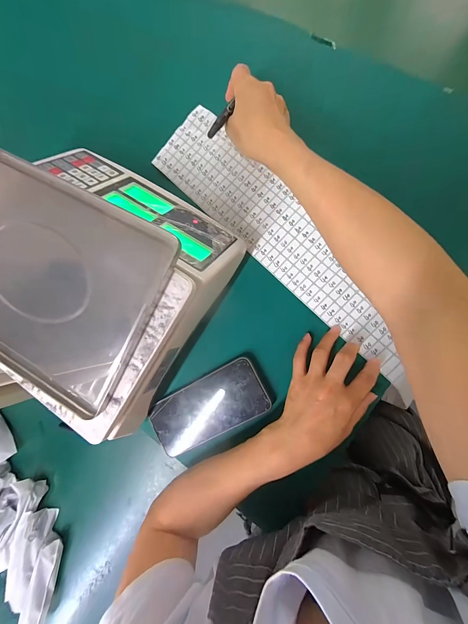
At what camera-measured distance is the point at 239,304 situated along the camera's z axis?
0.354 m

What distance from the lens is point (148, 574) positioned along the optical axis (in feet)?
0.795

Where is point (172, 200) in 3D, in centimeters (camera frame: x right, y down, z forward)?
(-7.9, -14.5, 33.0)

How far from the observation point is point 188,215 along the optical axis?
1.036 ft

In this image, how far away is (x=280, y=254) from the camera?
1.135ft

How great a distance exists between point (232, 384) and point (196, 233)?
197 mm

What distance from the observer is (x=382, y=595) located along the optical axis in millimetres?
165

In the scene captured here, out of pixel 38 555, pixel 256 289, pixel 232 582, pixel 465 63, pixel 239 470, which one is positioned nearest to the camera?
pixel 232 582

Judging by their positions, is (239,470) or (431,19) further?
(431,19)

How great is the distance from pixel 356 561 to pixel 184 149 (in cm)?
48.4

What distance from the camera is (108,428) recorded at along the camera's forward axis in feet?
0.820

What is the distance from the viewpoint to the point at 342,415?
26.6 centimetres

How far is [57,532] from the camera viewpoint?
0.438 metres

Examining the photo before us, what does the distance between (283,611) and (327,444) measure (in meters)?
0.128

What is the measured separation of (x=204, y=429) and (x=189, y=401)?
42 mm

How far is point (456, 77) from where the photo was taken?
46.23 inches

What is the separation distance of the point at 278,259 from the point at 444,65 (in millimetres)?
1666

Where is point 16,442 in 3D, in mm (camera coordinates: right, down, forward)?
(-394, 238, 463)

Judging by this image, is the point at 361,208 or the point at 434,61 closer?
the point at 361,208

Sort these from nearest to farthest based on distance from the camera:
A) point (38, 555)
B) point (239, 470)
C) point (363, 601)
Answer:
point (363, 601) < point (239, 470) < point (38, 555)

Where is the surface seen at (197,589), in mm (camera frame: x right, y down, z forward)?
(-33, 248, 228)

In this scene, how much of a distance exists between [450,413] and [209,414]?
0.255 meters
